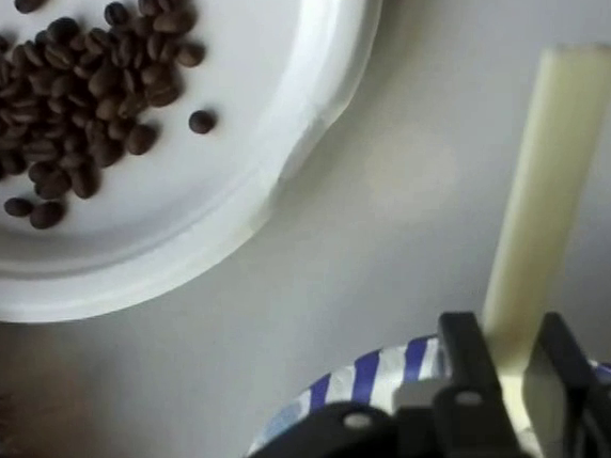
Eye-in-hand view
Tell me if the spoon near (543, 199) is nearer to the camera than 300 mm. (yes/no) yes
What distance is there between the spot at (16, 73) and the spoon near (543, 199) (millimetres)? roughly 209 mm
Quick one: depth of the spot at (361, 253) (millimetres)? roughly 247 mm
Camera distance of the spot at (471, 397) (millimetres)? roughly 126 mm
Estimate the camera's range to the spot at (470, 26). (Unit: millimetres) roughly 250 mm
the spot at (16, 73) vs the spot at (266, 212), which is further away the spot at (16, 73)
